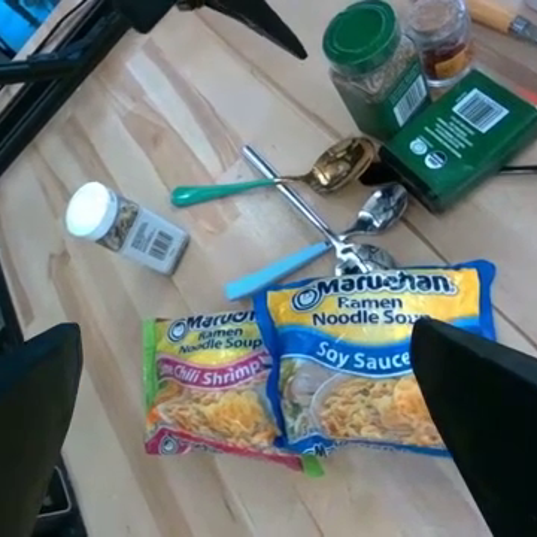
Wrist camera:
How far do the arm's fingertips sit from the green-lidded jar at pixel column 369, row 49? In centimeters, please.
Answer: Approx. 23.8 centimeters
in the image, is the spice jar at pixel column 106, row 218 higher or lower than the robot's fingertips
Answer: Higher
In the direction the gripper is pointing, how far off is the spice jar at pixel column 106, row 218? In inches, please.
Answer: Approx. 10.1 inches
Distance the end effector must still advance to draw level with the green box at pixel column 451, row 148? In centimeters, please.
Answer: Approx. 22.4 centimeters
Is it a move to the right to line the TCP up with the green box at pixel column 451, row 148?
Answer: Yep
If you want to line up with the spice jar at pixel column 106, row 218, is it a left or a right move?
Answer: Left
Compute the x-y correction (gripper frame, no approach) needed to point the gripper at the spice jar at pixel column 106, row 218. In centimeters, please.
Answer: 9.1 centimeters to the left and 4.0 centimeters down
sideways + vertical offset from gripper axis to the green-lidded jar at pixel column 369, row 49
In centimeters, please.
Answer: 8.0 centimeters to the right and 7.4 centimeters up
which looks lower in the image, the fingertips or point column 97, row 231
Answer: The fingertips
